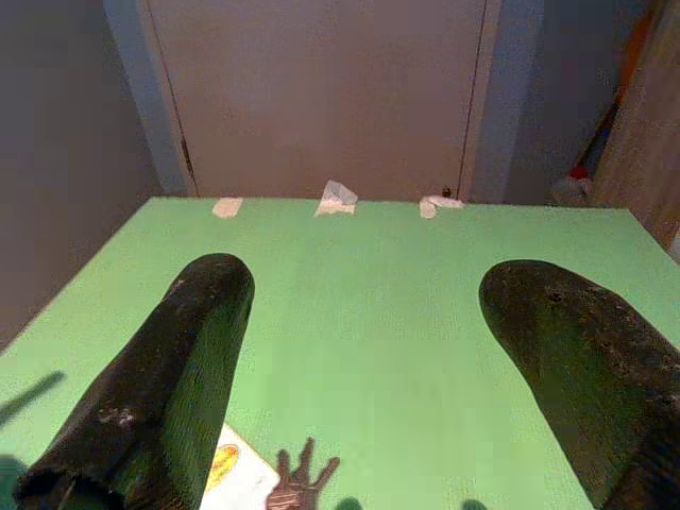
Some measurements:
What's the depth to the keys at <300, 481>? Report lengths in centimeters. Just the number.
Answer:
26.7
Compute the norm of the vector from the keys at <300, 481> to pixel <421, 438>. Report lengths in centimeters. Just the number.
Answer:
8.3
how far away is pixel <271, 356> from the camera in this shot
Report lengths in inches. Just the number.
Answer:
13.8
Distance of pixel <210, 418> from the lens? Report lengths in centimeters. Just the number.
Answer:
7.7
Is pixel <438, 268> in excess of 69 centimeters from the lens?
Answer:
No.
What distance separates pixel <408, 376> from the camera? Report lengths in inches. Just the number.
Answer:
12.8
